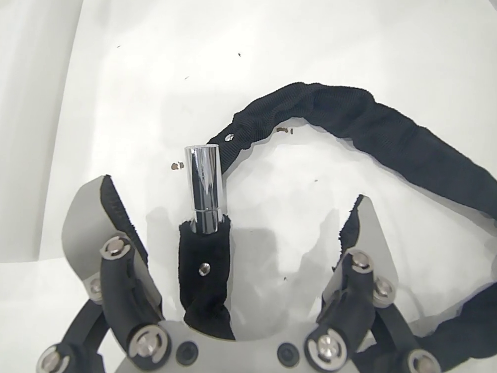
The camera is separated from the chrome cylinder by one hundred twenty-nine millimetres.
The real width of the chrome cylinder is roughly seventeen millimetres.
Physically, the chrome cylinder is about forty-eight millimetres in length.
